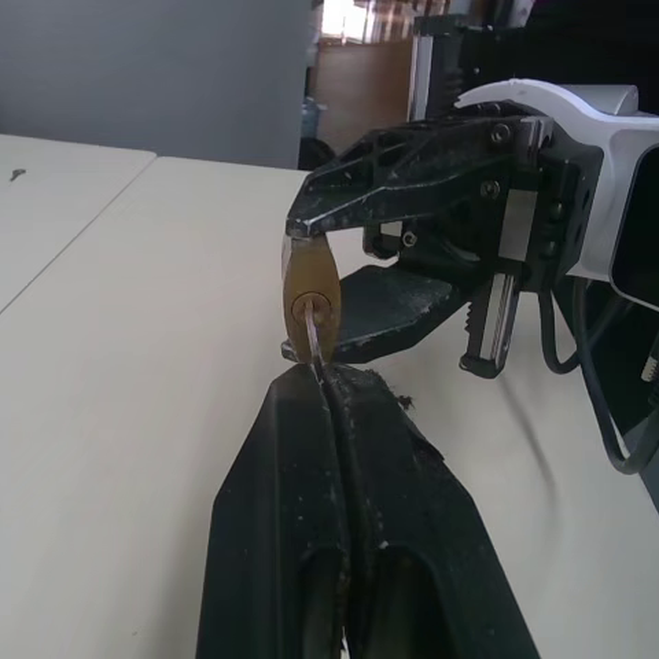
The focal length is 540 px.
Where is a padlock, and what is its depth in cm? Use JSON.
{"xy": [310, 284], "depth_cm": 10.2}
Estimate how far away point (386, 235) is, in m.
0.179
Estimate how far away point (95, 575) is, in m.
0.211
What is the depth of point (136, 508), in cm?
23.7
